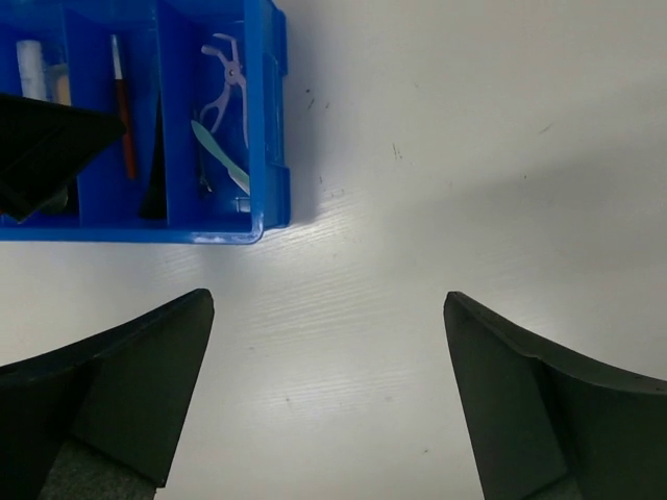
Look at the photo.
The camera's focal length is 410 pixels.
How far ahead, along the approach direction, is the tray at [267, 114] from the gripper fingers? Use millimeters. I'd say 176 mm.
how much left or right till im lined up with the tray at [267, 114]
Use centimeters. Roughly 4.9 cm left for the tray at [267, 114].
